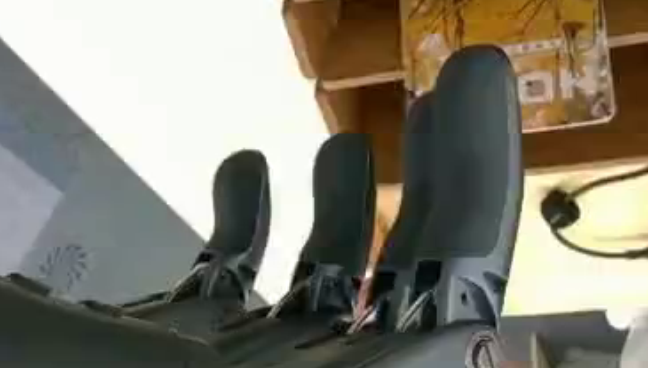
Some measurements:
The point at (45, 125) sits 184 centimeters from the camera.
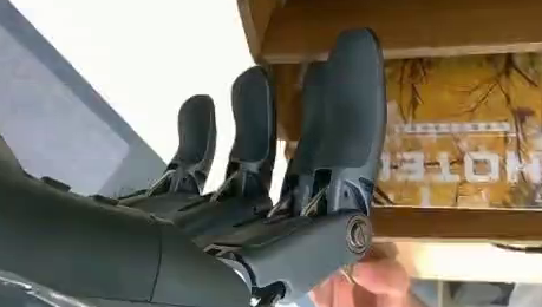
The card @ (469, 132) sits 13 centimeters from the camera.
